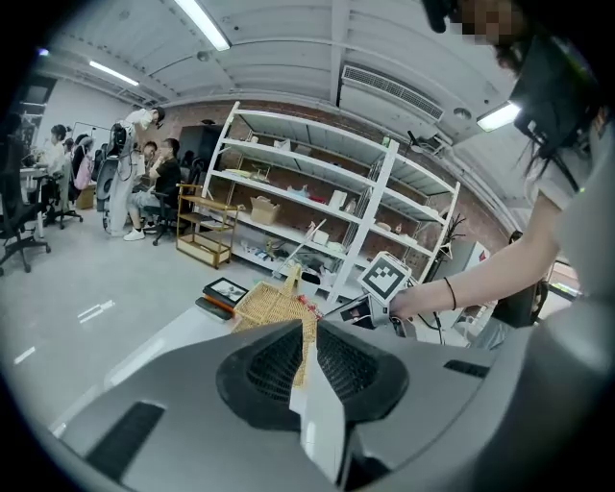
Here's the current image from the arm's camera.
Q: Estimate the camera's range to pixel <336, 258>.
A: 215.3 cm.
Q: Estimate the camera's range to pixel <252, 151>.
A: 154.9 cm.
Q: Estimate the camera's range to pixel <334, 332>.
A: 8.8 cm.
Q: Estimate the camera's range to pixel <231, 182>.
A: 203.0 cm.
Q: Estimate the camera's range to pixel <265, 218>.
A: 150.7 cm.
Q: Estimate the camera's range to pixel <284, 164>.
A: 184.8 cm.
